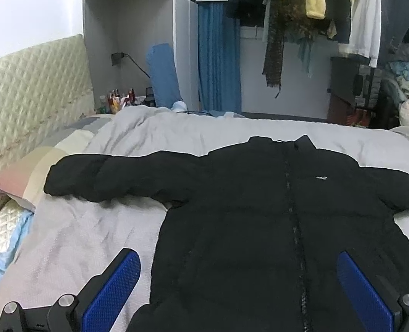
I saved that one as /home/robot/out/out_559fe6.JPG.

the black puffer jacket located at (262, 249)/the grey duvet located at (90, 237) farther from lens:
grey duvet
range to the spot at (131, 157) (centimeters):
67
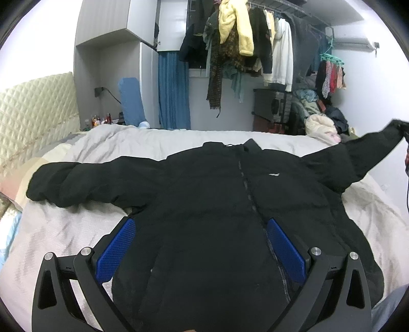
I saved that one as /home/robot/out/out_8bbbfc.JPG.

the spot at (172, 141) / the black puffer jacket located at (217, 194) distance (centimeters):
47
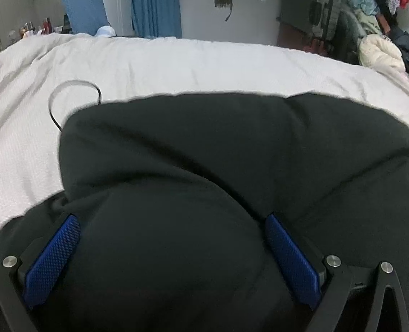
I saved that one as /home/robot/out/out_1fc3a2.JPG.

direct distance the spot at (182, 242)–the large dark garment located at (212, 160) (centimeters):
5
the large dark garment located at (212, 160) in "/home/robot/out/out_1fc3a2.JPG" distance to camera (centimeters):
12
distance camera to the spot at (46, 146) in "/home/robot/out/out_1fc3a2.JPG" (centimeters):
29
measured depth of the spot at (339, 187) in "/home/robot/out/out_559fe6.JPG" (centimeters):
54
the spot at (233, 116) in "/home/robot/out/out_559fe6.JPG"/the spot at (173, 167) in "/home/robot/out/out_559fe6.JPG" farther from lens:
spot at (233, 116) in "/home/robot/out/out_559fe6.JPG"
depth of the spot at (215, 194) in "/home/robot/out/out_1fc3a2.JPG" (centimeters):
12
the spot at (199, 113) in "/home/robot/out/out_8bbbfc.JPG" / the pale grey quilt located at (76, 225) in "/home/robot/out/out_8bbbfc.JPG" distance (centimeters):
213
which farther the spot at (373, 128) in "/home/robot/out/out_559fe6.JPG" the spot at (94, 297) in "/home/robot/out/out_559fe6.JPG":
spot at (373, 128) in "/home/robot/out/out_559fe6.JPG"
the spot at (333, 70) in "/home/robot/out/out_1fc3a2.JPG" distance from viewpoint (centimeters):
59
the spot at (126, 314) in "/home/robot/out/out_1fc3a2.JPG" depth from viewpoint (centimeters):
7
